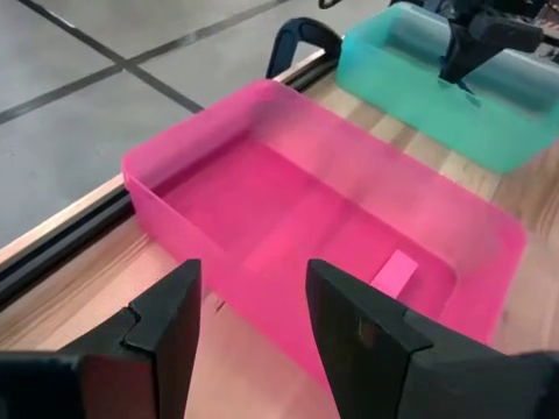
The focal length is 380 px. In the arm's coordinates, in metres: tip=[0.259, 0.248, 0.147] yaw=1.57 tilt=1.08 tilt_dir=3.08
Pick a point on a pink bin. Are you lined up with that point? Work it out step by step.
Pink bin: at (202, 175)
Spot straight below the gripper: below the image
Gap right in the image ≈ -0.016 m
Gap up in the image ≈ 0.207 m
Image right, in the arm's axes = (cos(yaw), sin(yaw)) = (cos(1.57), sin(1.57)) = (0.001, 1.000)
Image up, in the arm's axes = (-sin(yaw), cos(yaw)) = (-1.000, 0.001)
Move = gap right × image right + gap up × image up = -0.016 × (0.001, 1.000) + 0.207 × (-1.000, 0.001) = (-0.207, -0.016) m
Target = tip + move = (0.259, 0.248) + (-0.207, -0.016) = (0.052, 0.232) m
Length of the move = √((-0.207)² + (-0.016)²) = 0.208 m
Lined up (within 0.02 m)? 0.208 ≥ 0.02, so no
